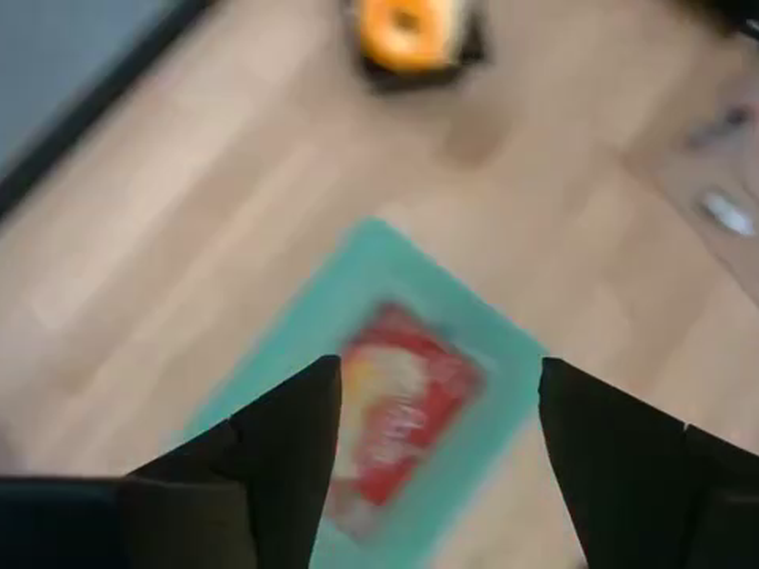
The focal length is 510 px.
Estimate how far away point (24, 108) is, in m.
0.443
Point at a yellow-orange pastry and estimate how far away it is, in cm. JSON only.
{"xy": [410, 29], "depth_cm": 41.4}
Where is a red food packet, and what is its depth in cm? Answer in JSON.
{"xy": [402, 402], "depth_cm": 41.1}
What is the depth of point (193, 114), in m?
0.457
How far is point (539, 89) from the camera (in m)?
0.485
